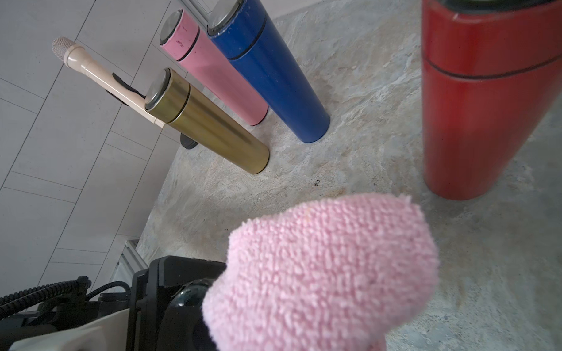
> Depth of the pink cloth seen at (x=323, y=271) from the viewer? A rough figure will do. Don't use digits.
Forty-eight millimetres
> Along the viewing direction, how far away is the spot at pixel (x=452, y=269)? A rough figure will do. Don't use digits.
Two hundred twenty-nine millimetres
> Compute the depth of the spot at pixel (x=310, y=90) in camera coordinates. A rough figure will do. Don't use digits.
Three hundred twenty-five millimetres
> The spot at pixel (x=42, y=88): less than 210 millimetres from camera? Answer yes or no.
No
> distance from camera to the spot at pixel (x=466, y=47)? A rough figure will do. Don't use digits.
Ninety-five millimetres
